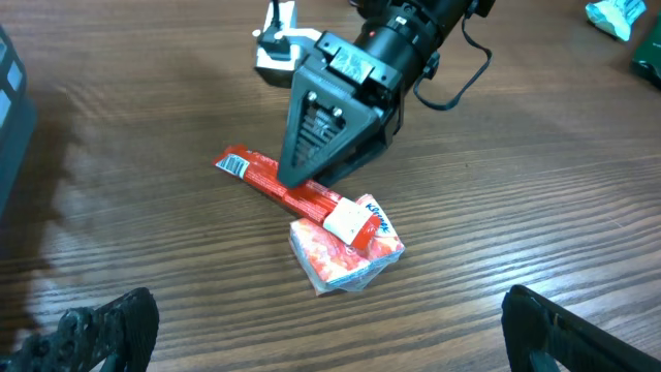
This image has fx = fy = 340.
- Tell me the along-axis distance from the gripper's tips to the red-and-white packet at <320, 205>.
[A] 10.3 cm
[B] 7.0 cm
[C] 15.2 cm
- [C] 15.2 cm
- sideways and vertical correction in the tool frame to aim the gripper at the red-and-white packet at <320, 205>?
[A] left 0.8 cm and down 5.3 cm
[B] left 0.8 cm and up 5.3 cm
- [A] left 0.8 cm and down 5.3 cm
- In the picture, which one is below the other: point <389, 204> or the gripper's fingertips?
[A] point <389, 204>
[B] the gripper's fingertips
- [B] the gripper's fingertips
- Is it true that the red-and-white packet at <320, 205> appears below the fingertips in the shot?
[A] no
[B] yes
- [A] no
